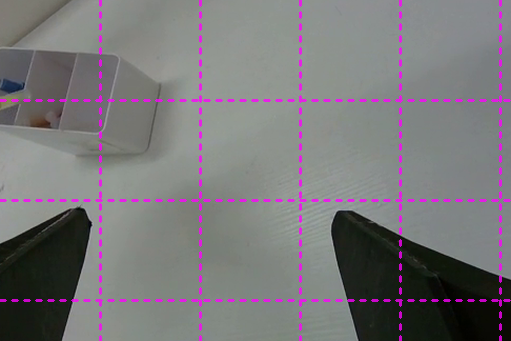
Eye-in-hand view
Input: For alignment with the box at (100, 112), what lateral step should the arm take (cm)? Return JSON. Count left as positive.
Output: {"left_cm": 12.6}
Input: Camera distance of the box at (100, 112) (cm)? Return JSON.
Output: {"estimate_cm": 47.9}
